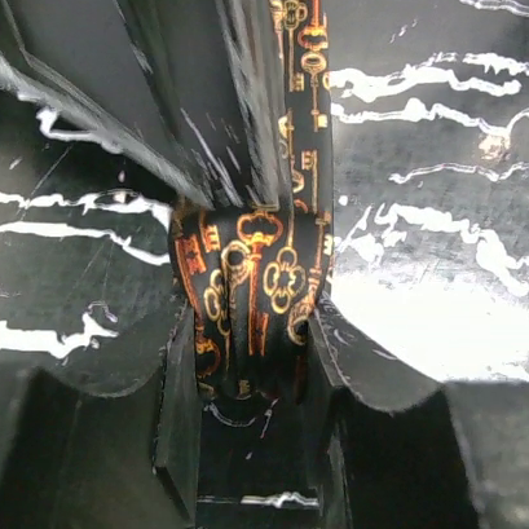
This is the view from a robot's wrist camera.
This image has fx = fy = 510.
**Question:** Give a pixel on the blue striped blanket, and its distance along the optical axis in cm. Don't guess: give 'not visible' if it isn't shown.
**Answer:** not visible

**Question:** At which pixel can you see the strap, and how far away, in cm? Don't guess: give 'not visible' if it isn't shown.
**Answer:** 298,105, 13 cm

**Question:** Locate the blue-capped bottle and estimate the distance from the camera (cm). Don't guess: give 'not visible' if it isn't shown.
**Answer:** not visible

